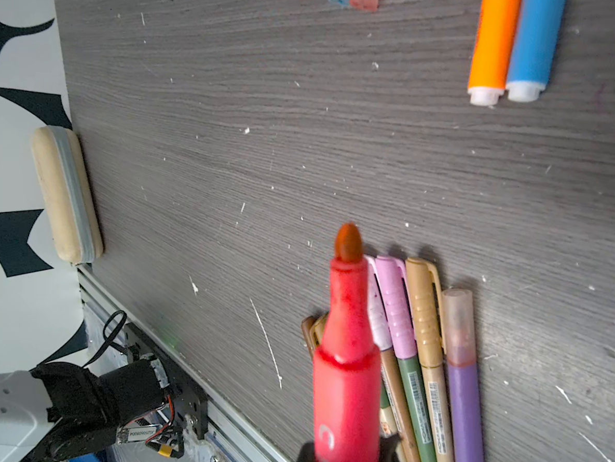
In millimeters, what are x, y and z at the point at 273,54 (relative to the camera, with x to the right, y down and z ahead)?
(-21, -111, 251)

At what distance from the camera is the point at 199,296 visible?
1.250ft

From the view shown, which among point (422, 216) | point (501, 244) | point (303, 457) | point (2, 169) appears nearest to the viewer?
point (303, 457)

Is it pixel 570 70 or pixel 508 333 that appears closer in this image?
pixel 570 70

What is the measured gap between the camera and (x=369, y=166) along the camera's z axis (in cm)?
20.8

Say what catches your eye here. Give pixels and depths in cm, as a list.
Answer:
- red pen (347, 377): 6.6 cm

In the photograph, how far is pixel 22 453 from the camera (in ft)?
1.11

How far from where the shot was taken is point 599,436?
137 millimetres

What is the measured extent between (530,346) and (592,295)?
0.117 ft

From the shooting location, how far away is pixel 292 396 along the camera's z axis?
293mm

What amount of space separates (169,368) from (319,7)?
0.41 meters

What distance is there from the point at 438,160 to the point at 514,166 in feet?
0.12

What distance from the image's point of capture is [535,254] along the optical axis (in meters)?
0.15

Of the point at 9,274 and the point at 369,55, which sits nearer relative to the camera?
the point at 369,55

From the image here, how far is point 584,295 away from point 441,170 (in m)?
0.09

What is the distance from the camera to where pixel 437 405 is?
18.2 cm

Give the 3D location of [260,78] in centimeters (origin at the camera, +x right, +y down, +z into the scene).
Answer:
(-3.2, -10.1, 26.5)

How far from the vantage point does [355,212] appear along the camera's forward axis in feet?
0.72
